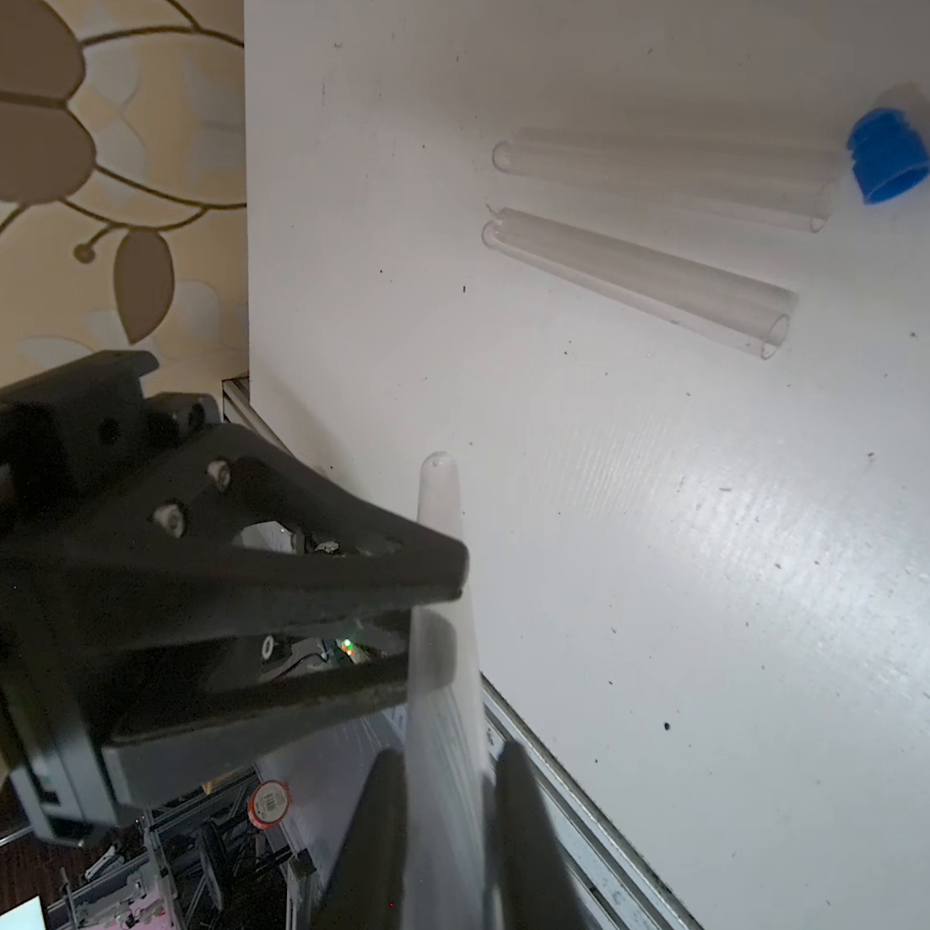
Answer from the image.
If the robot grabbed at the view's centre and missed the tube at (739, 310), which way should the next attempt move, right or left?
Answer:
Right.
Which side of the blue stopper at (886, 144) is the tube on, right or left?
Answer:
Left.
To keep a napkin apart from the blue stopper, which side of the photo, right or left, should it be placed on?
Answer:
Left.
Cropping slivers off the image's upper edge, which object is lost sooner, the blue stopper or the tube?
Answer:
The blue stopper.
